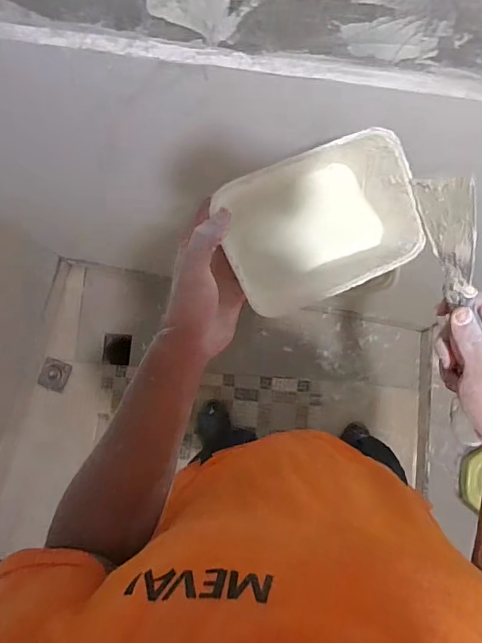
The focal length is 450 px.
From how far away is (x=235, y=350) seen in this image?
1.50 metres

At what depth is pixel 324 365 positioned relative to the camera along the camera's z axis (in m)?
1.50

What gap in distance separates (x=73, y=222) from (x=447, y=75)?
133.8 cm

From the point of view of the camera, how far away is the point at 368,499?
40.4cm

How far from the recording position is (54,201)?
144.8cm

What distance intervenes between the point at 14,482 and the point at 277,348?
100.5 cm

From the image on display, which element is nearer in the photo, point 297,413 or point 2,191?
point 2,191

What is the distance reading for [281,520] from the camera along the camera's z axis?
13.16 inches

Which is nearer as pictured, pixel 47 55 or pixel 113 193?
pixel 47 55

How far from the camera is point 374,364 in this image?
146.7 cm

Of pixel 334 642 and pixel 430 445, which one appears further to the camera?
pixel 430 445

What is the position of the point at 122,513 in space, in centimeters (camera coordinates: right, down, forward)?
(-10.9, 17.8, 41.7)

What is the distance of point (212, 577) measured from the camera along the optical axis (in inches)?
10.32

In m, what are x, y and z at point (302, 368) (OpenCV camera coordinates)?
(0.206, 0.156, 1.507)

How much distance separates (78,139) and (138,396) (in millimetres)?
1303

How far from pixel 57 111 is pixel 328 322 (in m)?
1.07

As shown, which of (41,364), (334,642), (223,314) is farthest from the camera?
(41,364)

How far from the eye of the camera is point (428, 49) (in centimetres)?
40.9

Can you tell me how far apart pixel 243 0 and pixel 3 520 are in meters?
1.69

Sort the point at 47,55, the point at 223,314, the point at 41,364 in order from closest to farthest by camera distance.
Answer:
the point at 223,314 → the point at 47,55 → the point at 41,364

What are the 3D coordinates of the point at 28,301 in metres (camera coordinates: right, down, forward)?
(-0.691, -0.066, 1.462)

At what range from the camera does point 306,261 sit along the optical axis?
1.493 ft

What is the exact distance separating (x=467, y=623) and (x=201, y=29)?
52.0 centimetres
